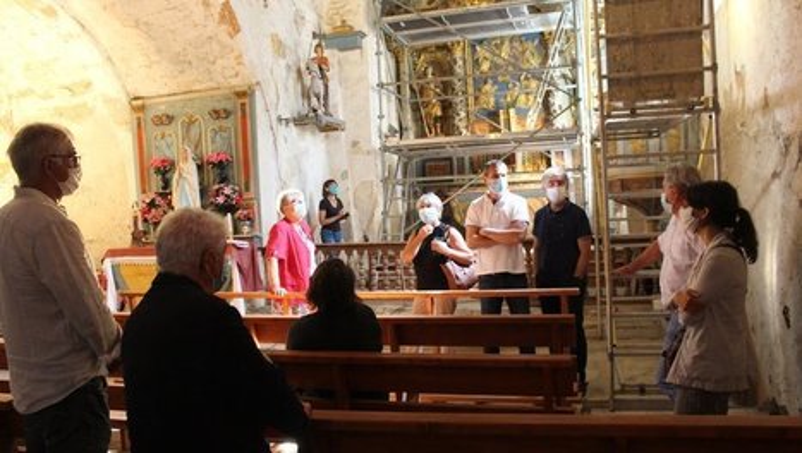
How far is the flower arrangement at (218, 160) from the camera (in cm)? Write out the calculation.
Edges: (205, 162), (232, 157)
Real size ≈ 36.2 cm
Apparent size = sqrt((232 - 205)^2 + (162 - 157)^2) = 27 px
Focal length ≈ 700 px
Depth = focal length * real size / apparent size = 700 * 36.2 / 27 = 938.5 cm
